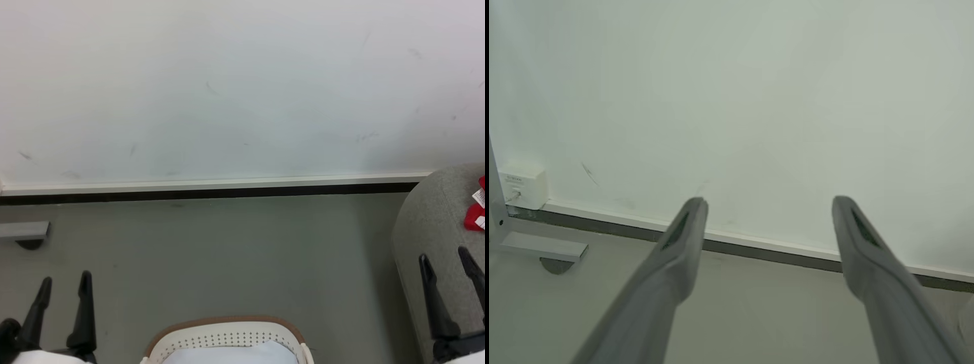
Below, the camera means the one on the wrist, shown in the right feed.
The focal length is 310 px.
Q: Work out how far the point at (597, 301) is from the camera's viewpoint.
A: 66.8 cm.
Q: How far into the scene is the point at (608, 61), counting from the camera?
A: 62.1 cm.
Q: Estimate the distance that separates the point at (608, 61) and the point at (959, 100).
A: 70.3 cm.
